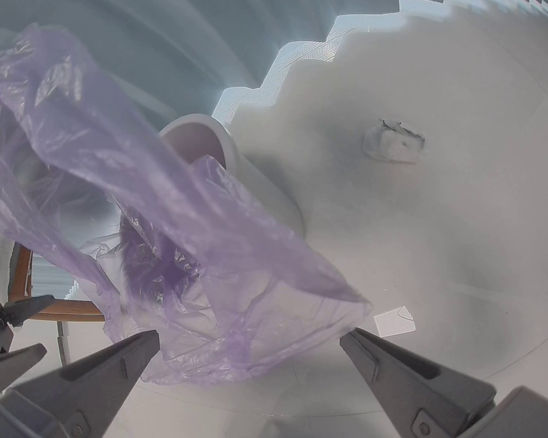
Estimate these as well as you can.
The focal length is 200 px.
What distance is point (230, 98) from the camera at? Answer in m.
It's roughly 0.503 m from the lens.

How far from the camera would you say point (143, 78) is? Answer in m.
I'd say 0.333 m.

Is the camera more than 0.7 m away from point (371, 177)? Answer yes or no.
no

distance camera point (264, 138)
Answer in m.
Roughly 0.444 m.

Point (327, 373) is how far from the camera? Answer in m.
Close to 0.260 m.

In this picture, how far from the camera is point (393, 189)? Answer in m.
I'd estimate 0.296 m.

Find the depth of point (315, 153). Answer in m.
The depth is 0.381 m.

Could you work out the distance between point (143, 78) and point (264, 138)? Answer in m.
Around 0.318 m.

